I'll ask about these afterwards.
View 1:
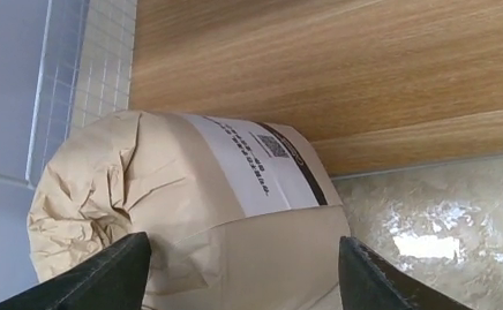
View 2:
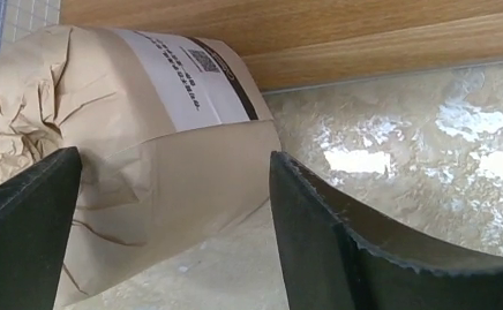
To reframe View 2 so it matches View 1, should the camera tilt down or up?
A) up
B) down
A) up

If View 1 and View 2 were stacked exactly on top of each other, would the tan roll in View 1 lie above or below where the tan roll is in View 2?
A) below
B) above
A) below

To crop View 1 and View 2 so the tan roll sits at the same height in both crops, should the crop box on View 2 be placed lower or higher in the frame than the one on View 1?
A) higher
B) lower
A) higher

